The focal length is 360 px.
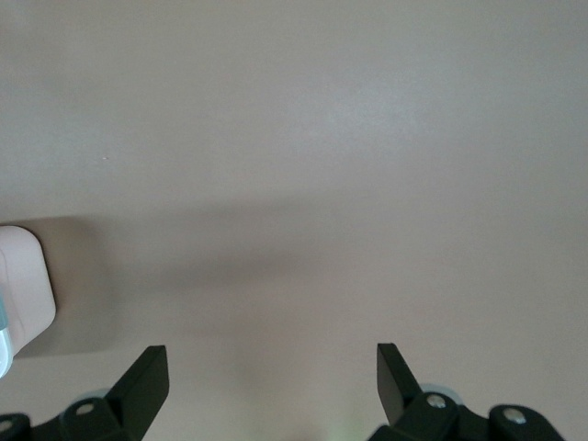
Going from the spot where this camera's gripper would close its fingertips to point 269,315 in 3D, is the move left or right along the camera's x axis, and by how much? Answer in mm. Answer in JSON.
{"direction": "left", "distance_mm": 36}

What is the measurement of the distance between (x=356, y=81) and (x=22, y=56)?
0.531m

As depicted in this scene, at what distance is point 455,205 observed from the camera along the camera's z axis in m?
0.576

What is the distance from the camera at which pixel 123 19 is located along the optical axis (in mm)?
544

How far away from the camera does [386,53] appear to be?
53.7cm

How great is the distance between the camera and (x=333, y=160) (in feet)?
1.874

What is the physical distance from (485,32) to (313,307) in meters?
0.508

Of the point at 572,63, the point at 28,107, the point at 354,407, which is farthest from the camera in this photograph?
the point at 354,407

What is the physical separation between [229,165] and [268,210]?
98mm

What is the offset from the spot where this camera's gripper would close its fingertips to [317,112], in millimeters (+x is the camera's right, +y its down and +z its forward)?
(44, -232, 394)

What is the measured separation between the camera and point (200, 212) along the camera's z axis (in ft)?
1.961

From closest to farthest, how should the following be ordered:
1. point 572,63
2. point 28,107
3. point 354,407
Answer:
point 572,63, point 28,107, point 354,407

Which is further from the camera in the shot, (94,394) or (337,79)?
(94,394)

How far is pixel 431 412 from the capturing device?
10.0 centimetres

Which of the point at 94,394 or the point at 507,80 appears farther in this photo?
the point at 94,394

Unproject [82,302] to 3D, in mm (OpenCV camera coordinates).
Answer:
(-388, 147, 639)

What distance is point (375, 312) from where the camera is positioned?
2.027 ft

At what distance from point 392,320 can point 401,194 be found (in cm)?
22.0

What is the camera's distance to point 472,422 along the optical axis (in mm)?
103

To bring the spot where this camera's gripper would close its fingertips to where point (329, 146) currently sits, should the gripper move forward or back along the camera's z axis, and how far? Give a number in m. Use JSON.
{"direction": "forward", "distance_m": 0.403}

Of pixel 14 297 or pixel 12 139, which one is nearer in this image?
pixel 14 297

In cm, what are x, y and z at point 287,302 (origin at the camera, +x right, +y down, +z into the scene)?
(-1.6, 14.1, 62.2)

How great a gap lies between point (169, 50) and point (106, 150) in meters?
0.193

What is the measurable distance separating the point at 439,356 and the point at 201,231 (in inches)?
18.56

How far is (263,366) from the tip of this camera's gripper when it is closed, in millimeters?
527

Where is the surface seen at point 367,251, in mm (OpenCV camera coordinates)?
(119, 49, 597)

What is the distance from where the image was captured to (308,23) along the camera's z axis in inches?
20.98
